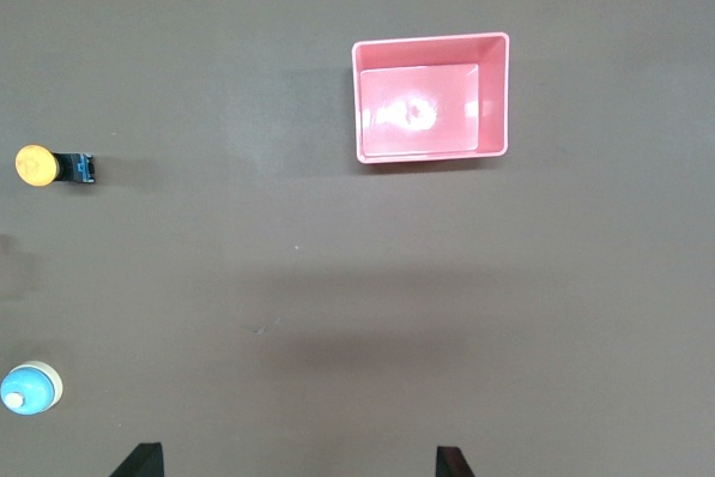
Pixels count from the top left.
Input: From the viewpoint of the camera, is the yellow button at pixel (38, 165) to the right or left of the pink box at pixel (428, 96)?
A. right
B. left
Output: B
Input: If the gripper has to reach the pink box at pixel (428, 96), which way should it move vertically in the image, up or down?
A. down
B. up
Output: B
